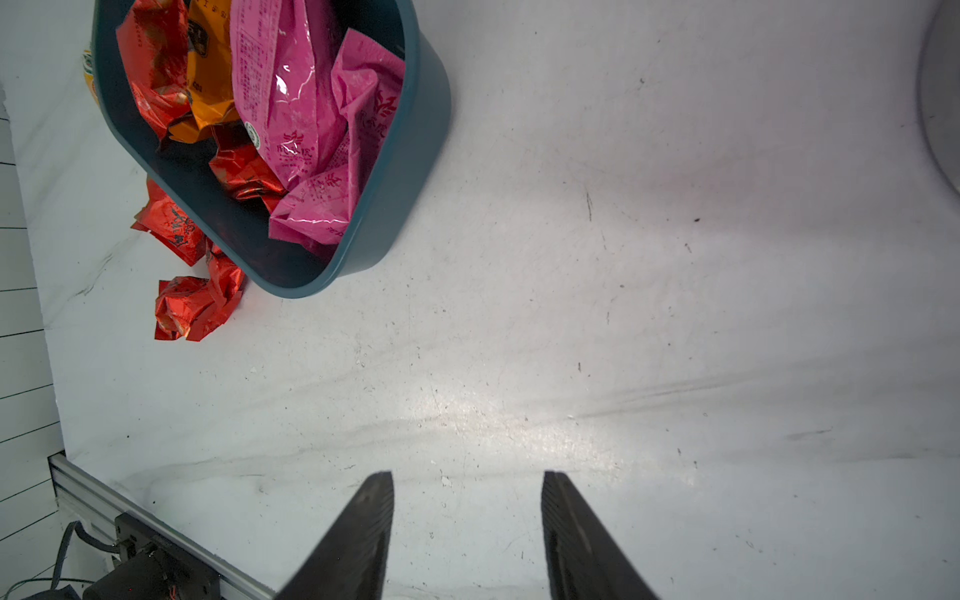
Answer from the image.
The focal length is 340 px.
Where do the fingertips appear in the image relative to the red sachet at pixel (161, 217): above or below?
below
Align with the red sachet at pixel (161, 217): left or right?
left
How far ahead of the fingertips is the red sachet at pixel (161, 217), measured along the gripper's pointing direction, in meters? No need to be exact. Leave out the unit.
0.20
